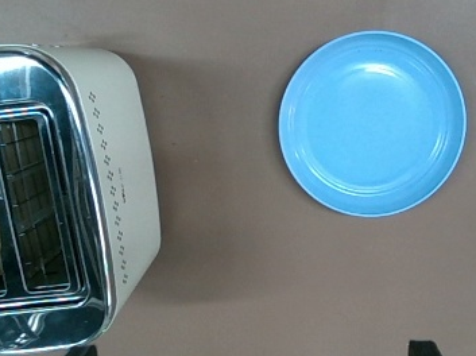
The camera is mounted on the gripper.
Question: which way should the gripper go, right or left, to line up with the toaster?
Answer: left

Question: Is the direct distance between the plate at pixel x=374, y=104 and the gripper's fingertips at most 80 cm? (Y/N)
Answer: Y

Question: Would the gripper fingertips undershoot the toaster given a forward move of 36 cm? (Y/N)
Answer: N

